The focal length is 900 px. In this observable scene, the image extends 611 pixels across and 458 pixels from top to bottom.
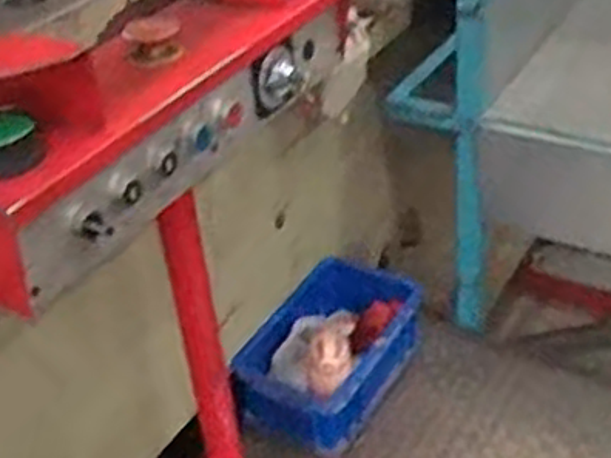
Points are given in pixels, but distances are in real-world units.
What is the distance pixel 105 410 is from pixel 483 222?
2.202 feet

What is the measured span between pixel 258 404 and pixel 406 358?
0.266 metres

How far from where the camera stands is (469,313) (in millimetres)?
1650

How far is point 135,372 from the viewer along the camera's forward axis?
3.934 ft

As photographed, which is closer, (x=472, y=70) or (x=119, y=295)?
(x=119, y=295)

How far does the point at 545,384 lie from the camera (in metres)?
1.538

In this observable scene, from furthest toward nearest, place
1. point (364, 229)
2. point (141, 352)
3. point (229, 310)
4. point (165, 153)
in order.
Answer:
point (364, 229) → point (229, 310) → point (141, 352) → point (165, 153)

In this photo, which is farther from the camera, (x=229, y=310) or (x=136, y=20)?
(x=229, y=310)

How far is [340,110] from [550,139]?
1.064ft

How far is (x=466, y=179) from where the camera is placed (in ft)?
4.824

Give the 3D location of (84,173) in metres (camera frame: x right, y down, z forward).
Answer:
(-0.191, -0.048, 0.766)

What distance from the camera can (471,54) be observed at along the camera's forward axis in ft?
4.655

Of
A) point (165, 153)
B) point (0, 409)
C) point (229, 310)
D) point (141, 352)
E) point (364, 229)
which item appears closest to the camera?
point (165, 153)

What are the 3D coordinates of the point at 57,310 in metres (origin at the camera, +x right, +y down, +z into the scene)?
(-0.294, 0.097, 1.058)

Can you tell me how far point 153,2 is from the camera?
991 mm

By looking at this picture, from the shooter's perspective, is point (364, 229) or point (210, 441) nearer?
point (210, 441)

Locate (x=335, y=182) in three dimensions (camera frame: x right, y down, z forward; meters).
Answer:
(0.053, -0.084, 1.636)

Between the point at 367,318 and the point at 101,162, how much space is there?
0.850m

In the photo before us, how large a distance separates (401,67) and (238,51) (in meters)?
0.713

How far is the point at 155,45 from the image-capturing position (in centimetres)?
91.3

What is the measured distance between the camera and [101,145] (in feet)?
2.548

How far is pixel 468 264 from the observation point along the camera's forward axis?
61.36 inches

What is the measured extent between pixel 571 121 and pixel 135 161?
872 mm
